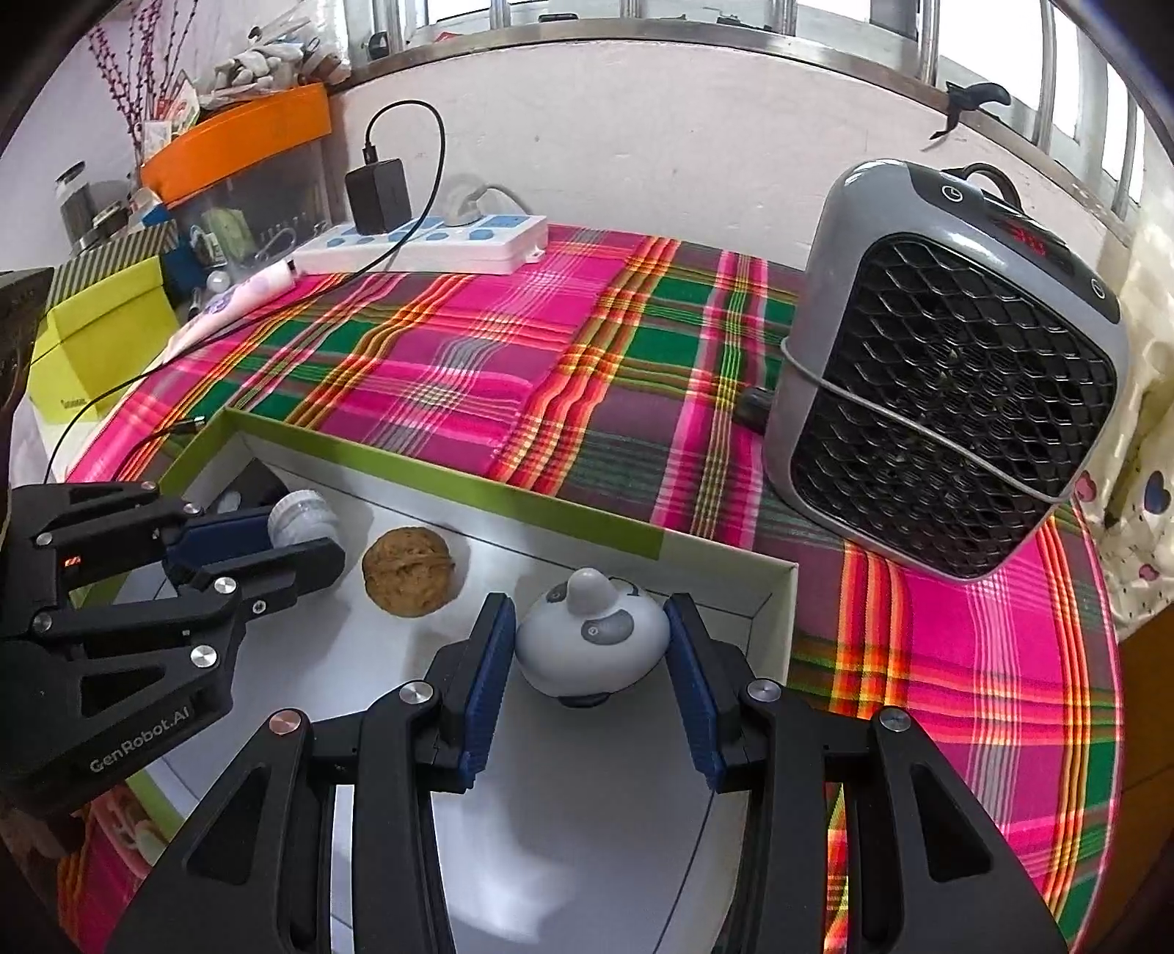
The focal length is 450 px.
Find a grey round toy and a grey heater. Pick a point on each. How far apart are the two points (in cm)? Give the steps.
Grey round toy: at (591, 635), depth ≈ 10.5 cm
Grey heater: at (947, 382), depth ≈ 9.1 cm
Gap across the image ≈ 11.7 cm
Depth gap = 10.5 − 9.1 = 1.4 cm
Total distance = √(gap across the image² + depth gap²) = √(11.7² + 1.4²) = 11.8 cm
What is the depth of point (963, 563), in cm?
11.7
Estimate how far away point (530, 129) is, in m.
0.35
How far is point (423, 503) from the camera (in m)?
0.15
